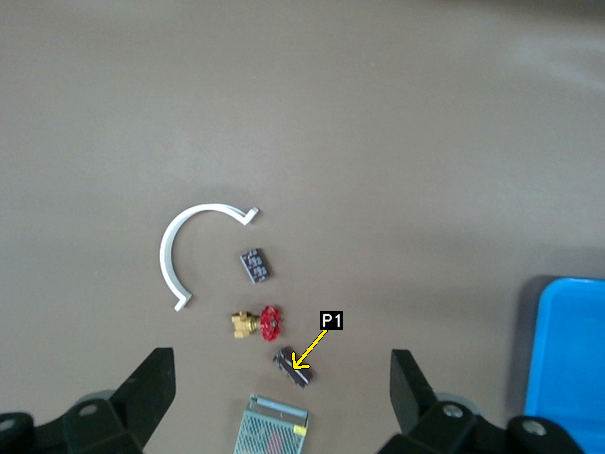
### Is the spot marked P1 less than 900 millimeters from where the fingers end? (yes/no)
Yes.

